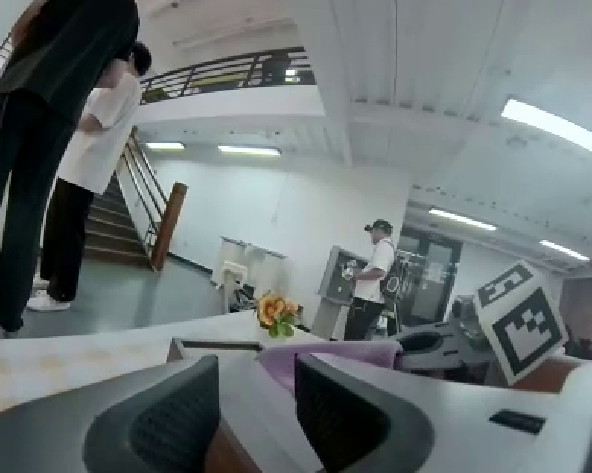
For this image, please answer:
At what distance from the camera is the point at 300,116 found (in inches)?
99.75

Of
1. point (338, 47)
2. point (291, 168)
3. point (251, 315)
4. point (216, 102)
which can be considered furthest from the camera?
point (291, 168)

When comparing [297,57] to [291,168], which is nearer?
[297,57]

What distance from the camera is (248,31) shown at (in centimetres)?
453.1

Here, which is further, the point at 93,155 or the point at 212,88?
the point at 212,88

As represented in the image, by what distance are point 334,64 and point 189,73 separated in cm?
332.7

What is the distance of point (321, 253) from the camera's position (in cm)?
346.5

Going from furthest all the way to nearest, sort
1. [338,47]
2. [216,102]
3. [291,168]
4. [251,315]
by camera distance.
[291,168], [216,102], [338,47], [251,315]

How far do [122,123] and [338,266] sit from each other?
2.484 meters

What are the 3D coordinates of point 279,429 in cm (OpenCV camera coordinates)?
(-0.8, 15.5, 15.1)

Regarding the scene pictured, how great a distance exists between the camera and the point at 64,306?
0.909 metres

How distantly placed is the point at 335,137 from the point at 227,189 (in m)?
2.092

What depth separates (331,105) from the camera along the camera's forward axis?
7.326ft

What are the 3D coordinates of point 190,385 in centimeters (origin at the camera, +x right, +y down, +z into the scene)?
(-3.6, 5.3, 6.7)

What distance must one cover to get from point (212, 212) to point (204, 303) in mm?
2198

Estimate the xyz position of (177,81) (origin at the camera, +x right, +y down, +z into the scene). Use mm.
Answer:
(-2267, -3170, 3731)

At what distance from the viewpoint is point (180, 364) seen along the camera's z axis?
75 millimetres

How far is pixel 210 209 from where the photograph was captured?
13.351 feet

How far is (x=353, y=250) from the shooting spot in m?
3.365

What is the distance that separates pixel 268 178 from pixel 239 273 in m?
1.727

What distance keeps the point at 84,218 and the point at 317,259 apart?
9.712 feet

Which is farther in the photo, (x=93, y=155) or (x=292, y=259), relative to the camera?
(x=292, y=259)

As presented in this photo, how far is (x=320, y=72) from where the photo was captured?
1825 mm
